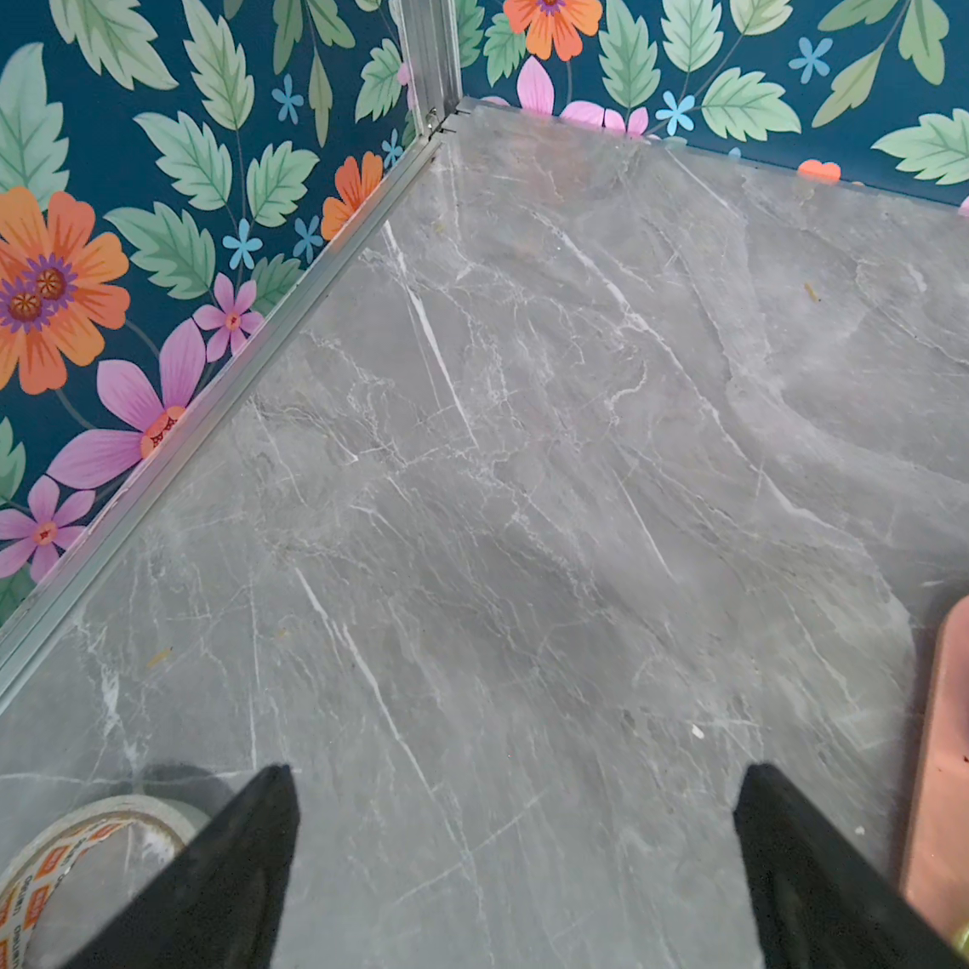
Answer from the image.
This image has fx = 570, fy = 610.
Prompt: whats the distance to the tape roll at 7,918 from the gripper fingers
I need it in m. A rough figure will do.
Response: approx. 0.25 meters

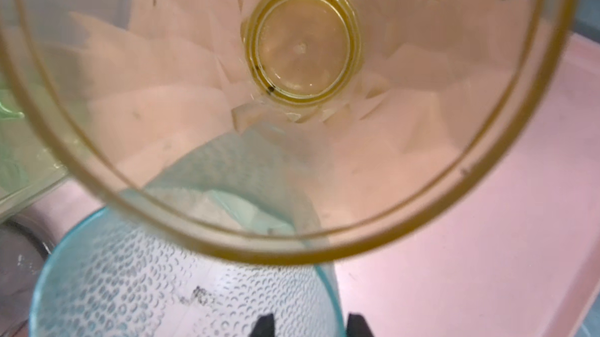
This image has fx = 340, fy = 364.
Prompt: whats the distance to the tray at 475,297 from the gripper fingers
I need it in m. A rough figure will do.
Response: approx. 0.16 meters

